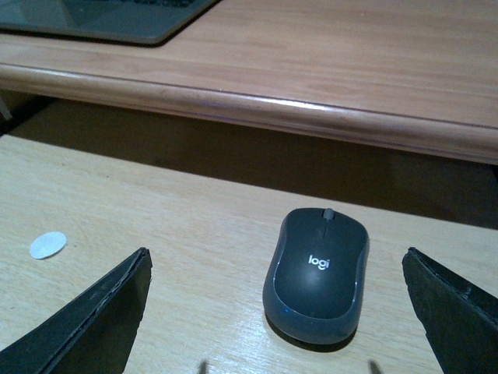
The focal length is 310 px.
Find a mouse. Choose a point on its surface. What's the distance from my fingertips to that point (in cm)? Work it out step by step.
Where the fingertips would meet: at (273, 260), depth ≈ 10.0 cm
Mouse: at (315, 276), depth ≈ 17.3 cm
Forward = object depth - fingertip depth = 17.3 - 10.0 = 7.3 cm
Right of the fingertips ≈ 2.9 cm
Down from the fingertips ≈ 2.5 cm
Straight-line distance = √(forward² + right² + down²) = √(7.3² + 2.9² + 2.5²) = 8.2 cm
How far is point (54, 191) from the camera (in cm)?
27.2
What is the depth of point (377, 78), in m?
0.253
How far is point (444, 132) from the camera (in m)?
0.199
